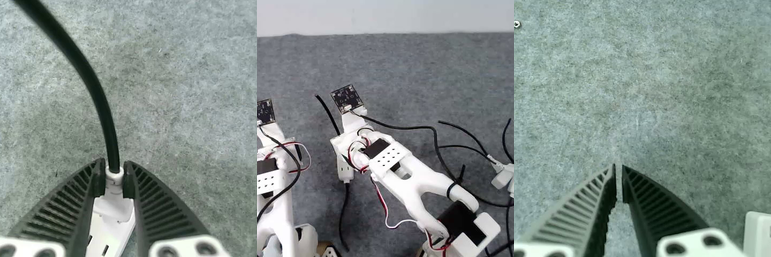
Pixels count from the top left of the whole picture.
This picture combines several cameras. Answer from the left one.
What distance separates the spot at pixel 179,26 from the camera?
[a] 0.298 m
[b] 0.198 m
b
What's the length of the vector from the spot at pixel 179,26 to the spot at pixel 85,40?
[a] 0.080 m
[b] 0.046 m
a
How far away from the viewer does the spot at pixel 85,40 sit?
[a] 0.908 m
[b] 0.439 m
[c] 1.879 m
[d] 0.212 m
d
